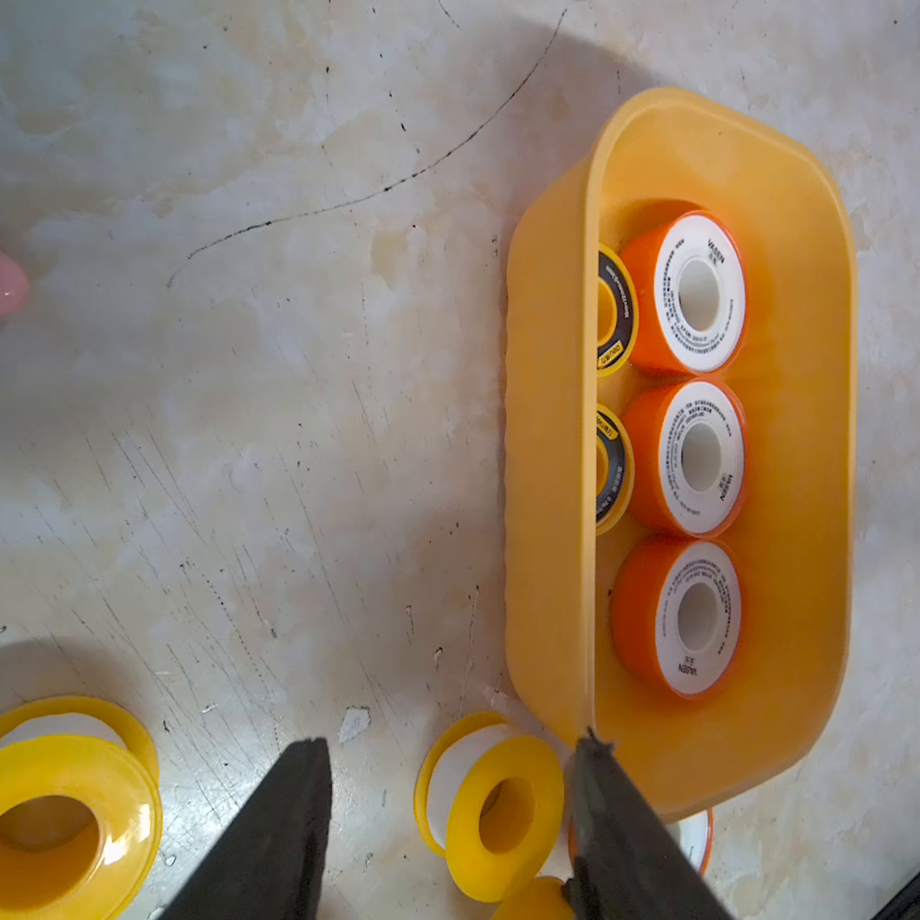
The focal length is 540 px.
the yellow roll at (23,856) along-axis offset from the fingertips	0.028 m
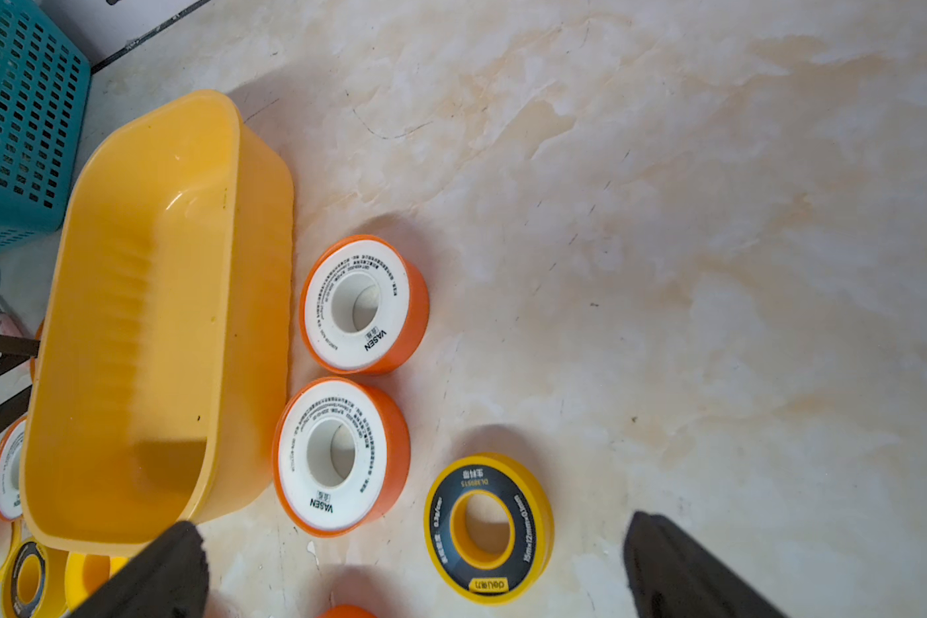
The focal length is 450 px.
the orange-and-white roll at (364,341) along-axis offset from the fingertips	0.137 m
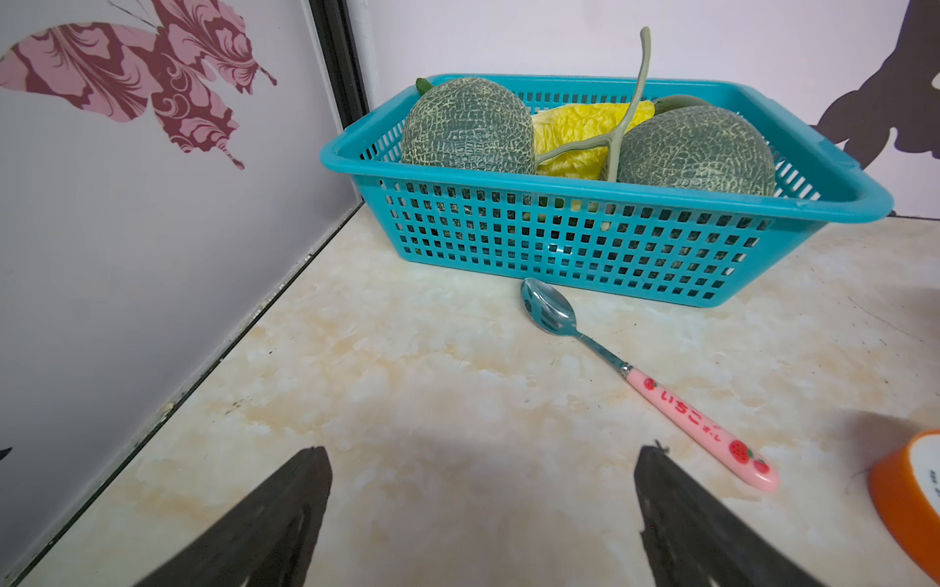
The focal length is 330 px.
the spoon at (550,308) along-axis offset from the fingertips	0.142 m
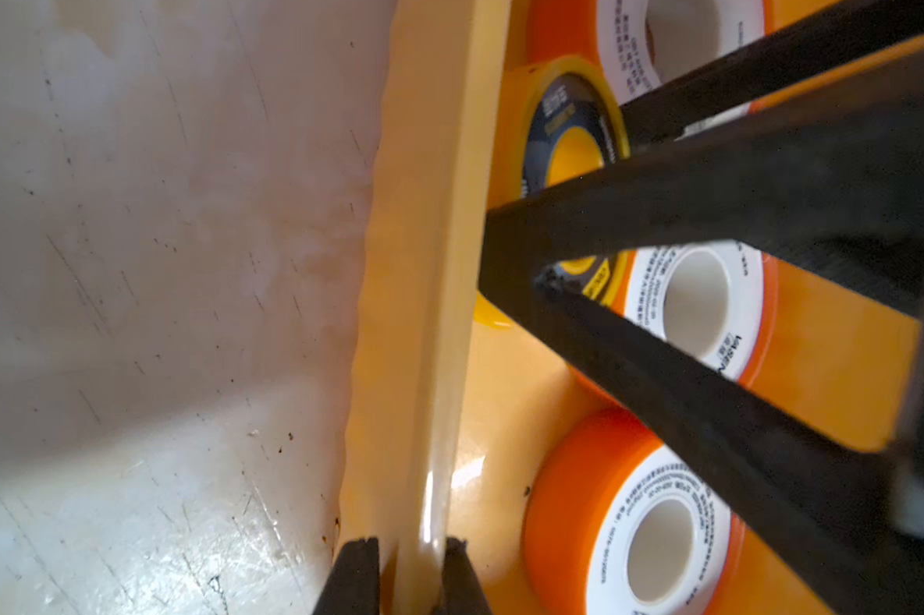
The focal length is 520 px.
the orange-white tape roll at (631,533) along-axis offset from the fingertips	0.042 m
